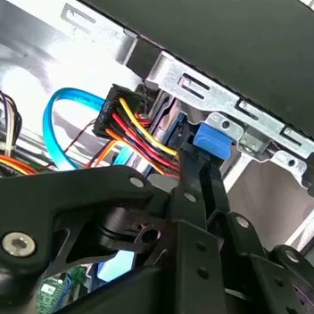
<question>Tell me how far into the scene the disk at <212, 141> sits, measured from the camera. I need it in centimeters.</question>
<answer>I'd estimate 15.1 centimeters.</answer>
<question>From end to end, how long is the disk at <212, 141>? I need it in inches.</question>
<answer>Around 0.7 inches, longest side.</answer>
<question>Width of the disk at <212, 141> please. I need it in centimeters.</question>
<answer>Around 1.0 centimeters across.</answer>
